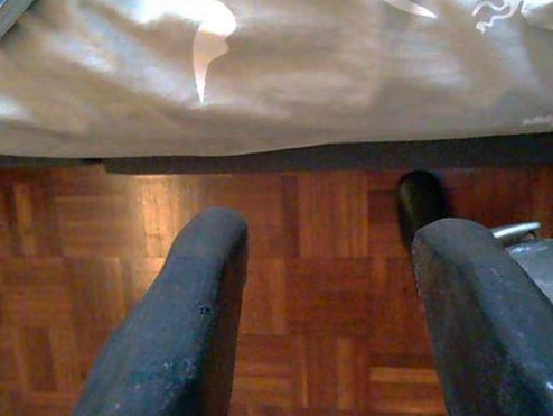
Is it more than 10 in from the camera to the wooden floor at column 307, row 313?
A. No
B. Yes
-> B
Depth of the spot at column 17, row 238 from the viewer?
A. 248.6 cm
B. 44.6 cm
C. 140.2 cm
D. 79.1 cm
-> D
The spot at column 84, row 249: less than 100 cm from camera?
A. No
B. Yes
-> B
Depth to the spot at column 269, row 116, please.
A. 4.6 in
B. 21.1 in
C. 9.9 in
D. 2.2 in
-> C
